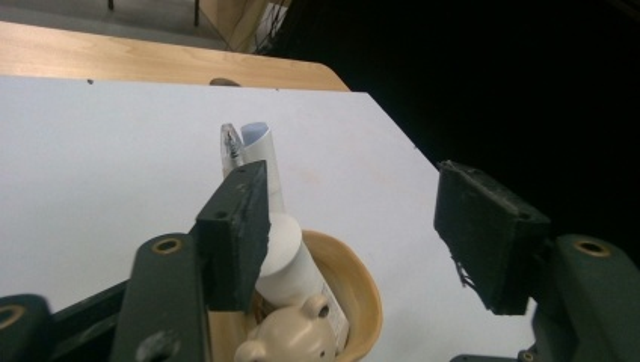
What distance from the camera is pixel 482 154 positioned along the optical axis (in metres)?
1.004

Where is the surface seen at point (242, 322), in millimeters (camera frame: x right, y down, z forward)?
(-29, 52, 121)

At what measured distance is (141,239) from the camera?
0.205 m

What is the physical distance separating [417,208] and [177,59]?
1.096ft

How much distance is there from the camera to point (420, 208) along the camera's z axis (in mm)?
395

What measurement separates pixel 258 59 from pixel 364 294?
1.336 ft

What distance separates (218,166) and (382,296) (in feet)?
0.578

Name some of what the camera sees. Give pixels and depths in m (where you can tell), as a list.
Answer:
- white tube (283, 252): 0.110 m
- clear pen (230, 148)

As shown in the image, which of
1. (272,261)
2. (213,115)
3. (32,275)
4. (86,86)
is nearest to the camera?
(272,261)

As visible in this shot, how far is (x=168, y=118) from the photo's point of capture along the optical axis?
0.932ft

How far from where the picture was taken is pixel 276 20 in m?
1.596

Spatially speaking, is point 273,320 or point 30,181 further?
point 30,181

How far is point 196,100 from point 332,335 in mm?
275

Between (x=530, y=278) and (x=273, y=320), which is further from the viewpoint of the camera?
(x=273, y=320)

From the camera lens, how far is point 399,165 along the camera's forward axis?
1.443 feet

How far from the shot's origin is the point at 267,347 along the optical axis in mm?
104

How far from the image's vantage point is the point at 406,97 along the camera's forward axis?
3.724ft

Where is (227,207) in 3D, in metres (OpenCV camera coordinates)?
(-0.022, 0.006, 0.077)
